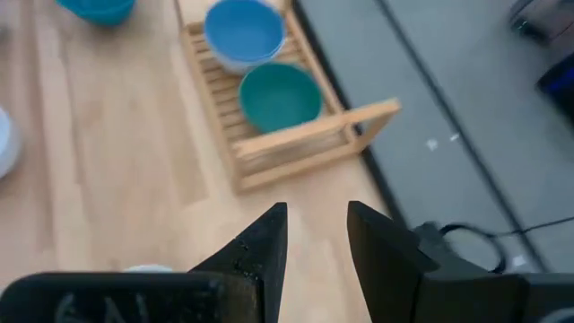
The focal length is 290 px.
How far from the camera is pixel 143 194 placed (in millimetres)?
484

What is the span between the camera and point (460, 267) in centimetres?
5.9

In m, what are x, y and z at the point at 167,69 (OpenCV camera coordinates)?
(-0.245, -0.188, 0.581)

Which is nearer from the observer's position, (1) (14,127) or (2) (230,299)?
(2) (230,299)

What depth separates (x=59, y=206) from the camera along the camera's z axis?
0.455 m

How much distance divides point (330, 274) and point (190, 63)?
19.05 inches

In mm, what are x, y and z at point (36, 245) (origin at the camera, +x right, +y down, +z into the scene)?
(-380, 124, 431)

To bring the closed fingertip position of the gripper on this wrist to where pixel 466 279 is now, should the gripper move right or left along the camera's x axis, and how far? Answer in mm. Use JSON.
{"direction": "right", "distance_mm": 18}

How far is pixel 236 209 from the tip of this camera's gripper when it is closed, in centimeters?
40.7

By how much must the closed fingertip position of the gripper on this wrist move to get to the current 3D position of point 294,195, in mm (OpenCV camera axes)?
(0, 40, 415)

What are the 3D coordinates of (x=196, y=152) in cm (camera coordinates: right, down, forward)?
(-16.7, -2.0, 52.6)

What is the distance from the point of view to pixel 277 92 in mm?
565

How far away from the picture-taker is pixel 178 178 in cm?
50.3

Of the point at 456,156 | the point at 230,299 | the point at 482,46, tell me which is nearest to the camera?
the point at 230,299

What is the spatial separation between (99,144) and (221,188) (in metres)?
0.230

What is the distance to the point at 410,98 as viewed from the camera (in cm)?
173.0

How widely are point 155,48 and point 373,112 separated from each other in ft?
1.534

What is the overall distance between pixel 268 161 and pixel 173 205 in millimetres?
180

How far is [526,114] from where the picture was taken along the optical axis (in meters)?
1.830

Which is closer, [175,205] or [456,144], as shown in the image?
[175,205]

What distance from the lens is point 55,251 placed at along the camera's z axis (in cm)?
43.1

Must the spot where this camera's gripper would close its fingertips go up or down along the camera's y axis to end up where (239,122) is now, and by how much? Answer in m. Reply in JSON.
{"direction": "up", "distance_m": 0.096}

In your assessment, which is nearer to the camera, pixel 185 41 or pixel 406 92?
pixel 185 41

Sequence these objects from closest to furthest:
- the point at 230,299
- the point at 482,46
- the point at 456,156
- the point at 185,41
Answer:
the point at 230,299, the point at 185,41, the point at 456,156, the point at 482,46

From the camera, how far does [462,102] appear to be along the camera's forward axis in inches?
70.13

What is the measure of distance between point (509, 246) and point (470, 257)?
0.313 m

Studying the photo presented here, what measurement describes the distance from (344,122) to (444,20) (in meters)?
2.184
